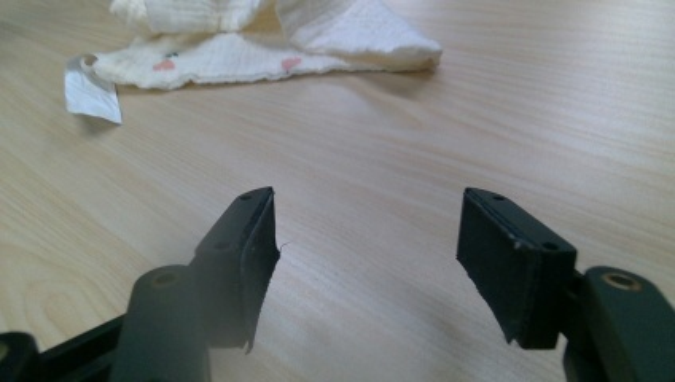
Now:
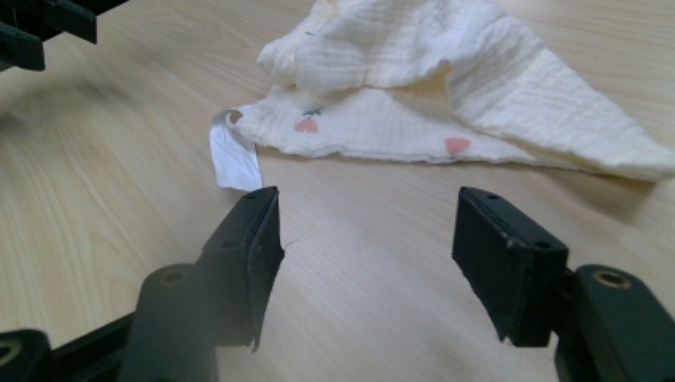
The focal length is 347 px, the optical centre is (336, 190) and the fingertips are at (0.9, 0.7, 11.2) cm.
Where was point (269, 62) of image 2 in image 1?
[123, 12]
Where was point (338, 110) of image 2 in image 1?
[194, 51]
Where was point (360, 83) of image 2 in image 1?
[215, 29]
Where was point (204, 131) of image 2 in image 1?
[60, 79]
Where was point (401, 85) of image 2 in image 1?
[247, 23]
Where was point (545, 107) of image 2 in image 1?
[358, 28]
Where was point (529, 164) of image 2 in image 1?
[346, 70]
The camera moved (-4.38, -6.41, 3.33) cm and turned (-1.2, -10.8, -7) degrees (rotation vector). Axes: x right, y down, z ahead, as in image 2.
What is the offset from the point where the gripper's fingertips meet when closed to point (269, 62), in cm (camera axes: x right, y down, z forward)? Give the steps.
Same point in image 1: (123, 12)
Lens distortion: small
Without the rotation = (123, 12) rotated by (1.2, 10.8, 7) degrees = (224, -1)
Disparity in y = -1 - 62 = -63 px
Pixels from centre = -1 - 190 = -191 px
Depth = (focal length * move down - pixels from centre * move ahead) / disparity = (347 * (-6.41) - (-191) * 3.33) / (-63) = (-2224.27 - (-636.03)) / (-63) = -1588.24 / (-63) = 25.2 cm
Right of the camera = (x - centre x) * depth / focal length = (269 - 336) * 25.2 / 347 = -4.9 cm
Down from the camera = (y - centre y) * depth / focal length = (62 - 190) * 25.2 / 347 = -9.3 cm
From the fingertips = (right, down, depth) - fingertips = (-4.9, -9.3, 25.2) - (0.9, 0.7, 11.2) = (-5.8, -10.0, 14.0) cm
Is that point where the fingertips would close? no
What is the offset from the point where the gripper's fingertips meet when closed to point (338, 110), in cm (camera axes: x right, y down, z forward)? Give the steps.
Same point in image 1: (194, 51)
Lens distortion: small
Without the rotation = (194, 51) rotated by (1.2, 10.8, 7) degrees = (282, 38)
Disparity in y = 38 - 110 = -72 px
Pixels from centre = 38 - 190 = -152 px
Depth = (focal length * move down - pixels from centre * move ahead) / disparity = (347 * (-6.41) - (-152) * 3.33) / (-72) = (-2224.27 - (-506.16)) / (-72) = -1718.11 / (-72) = 23.9 cm
Right of the camera = (x - centre x) * depth / focal length = (338 - 336) * 23.9 / 347 = 0.1 cm
Down from the camera = (y - centre y) * depth / focal length = (110 - 190) * 23.9 / 347 = -5.5 cm
From the fingertips = (right, down, depth) - fingertips = (0.1, -5.5, 23.9) - (0.9, 0.7, 11.2) = (-0.8, -6.2, 12.7) cm
Is that point where the fingertips would close? no
